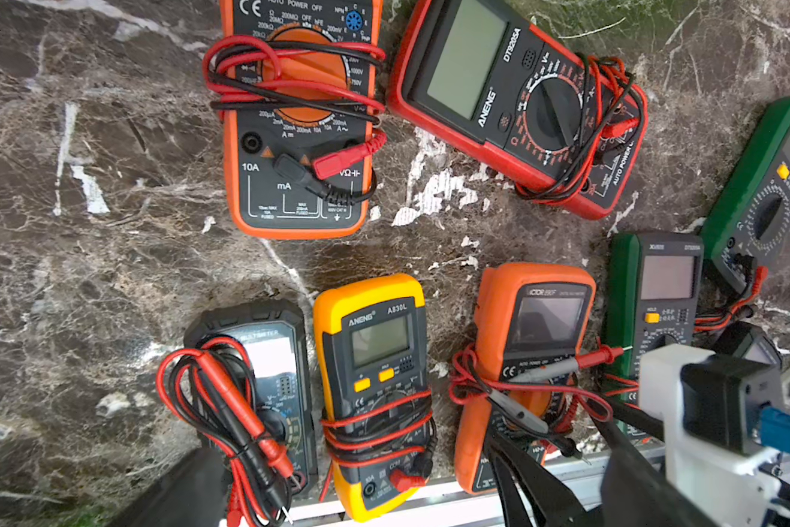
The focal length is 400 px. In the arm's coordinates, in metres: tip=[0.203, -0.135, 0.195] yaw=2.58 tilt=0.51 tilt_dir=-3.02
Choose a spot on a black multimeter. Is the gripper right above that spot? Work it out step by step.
Black multimeter: pixel (267, 325)
Spot straight below the gripper: (302, 284)
Error right in the picture ≈ -0.025 m
Error up in the picture ≈ -0.013 m
Picture right, in the arm's axes = (cos(yaw), sin(yaw)) = (cos(2.58), sin(2.58)) = (-0.846, 0.533)
Picture up, in the arm's axes = (-sin(yaw), cos(yaw)) = (-0.533, -0.846)
Move = error right × picture right + error up × picture up = -0.025 × (-0.846, 0.533) + (-0.013) × (-0.533, -0.846) = (0.028, -0.002) m
Goal = tip + move = (0.203, -0.135) + (0.028, -0.002) = (0.231, -0.137) m
Length of the move = √(0.028² + (-0.002)²) = 0.028 m
Lined up (within 0.02 m)? 0.028 ≥ 0.02, so no
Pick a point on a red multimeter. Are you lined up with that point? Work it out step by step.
Red multimeter: pixel (487, 83)
Spot straight below the gripper: (302, 284)
Error right in the picture ≈ 0.111 m
Error up in the picture ≈ 0.117 m
Picture right, in the arm's axes = (cos(yaw), sin(yaw)) = (cos(2.58), sin(2.58)) = (-0.846, 0.533)
Picture up, in the arm's axes = (-sin(yaw), cos(yaw)) = (-0.533, -0.846)
Move = error right × picture right + error up × picture up = 0.111 × (-0.846, 0.533) + 0.117 × (-0.533, -0.846) = (-0.156, -0.040) m
Goal = tip + move = (0.203, -0.135) + (-0.156, -0.040) = (0.047, -0.175) m
Length of the move = √((-0.156)² + (-0.040)²) = 0.161 m
Lined up (within 0.02 m)? 0.161 ≥ 0.02, so no
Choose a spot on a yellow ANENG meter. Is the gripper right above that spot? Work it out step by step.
Yellow ANENG meter: pixel (379, 425)
Spot straight below the gripper: (302, 284)
Error right in the picture ≈ 0.035 m
Error up in the picture ≈ -0.077 m
Picture right, in the arm's axes = (cos(yaw), sin(yaw)) = (cos(2.58), sin(2.58)) = (-0.846, 0.533)
Picture up, in the arm's axes = (-sin(yaw), cos(yaw)) = (-0.533, -0.846)
Move = error right × picture right + error up × picture up = 0.035 × (-0.846, 0.533) + (-0.077) × (-0.533, -0.846) = (0.011, 0.084) m
Goal = tip + move = (0.203, -0.135) + (0.011, 0.084) = (0.214, -0.051) m
Length of the move = √(0.011² + 0.084²) = 0.085 m
Lined up (within 0.02 m)? 0.085 ≥ 0.02, so no
